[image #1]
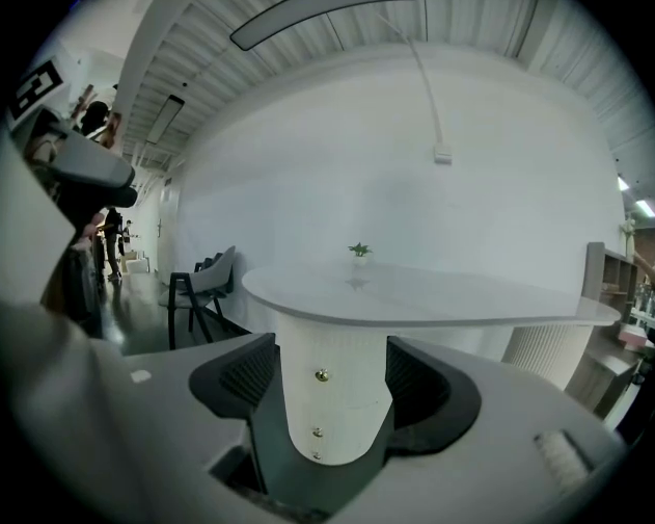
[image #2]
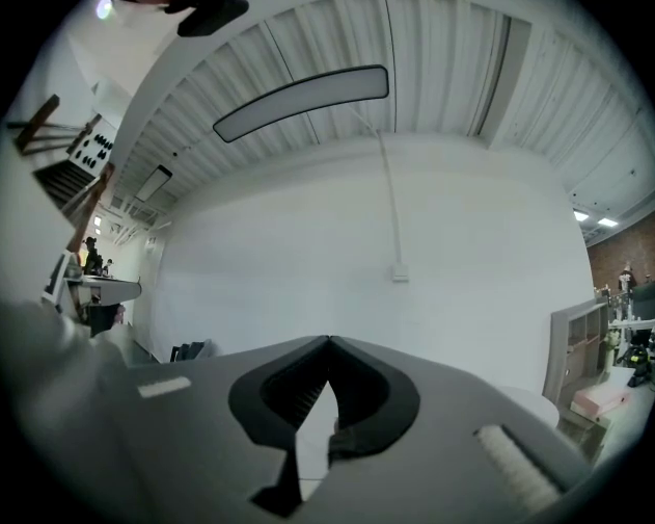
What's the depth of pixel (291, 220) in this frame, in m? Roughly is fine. The camera sees pixel (291, 220) at a depth of 1.10 metres.
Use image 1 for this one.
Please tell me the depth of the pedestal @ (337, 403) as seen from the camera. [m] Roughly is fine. Looking through the camera, the pedestal @ (337, 403) is about 0.28 metres away.
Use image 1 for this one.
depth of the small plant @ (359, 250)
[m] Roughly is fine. The camera sees the small plant @ (359, 250) at a depth of 0.64 metres.
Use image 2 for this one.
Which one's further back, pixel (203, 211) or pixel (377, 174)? Comparing pixel (203, 211) with pixel (377, 174), the object at greater depth is pixel (203, 211).
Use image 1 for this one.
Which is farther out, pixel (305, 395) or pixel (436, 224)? For pixel (305, 395) versus pixel (436, 224), the deeper object is pixel (436, 224).
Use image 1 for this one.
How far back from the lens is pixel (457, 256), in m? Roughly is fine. The distance from the camera to pixel (457, 256) comes out to 0.59 metres.
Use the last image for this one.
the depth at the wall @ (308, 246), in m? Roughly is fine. From the lens, the wall @ (308, 246) is about 1.00 metres away.
